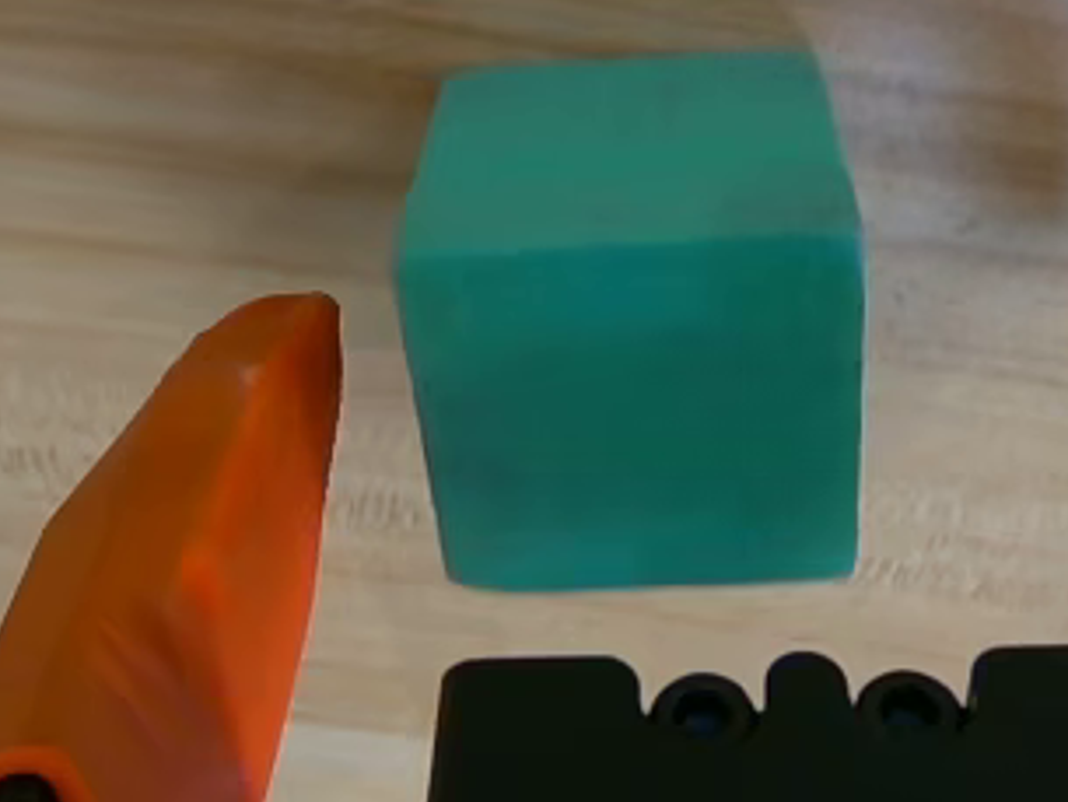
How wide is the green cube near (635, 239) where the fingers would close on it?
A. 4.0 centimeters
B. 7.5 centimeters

A. 4.0 centimeters

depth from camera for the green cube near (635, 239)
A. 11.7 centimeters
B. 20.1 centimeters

A. 11.7 centimeters

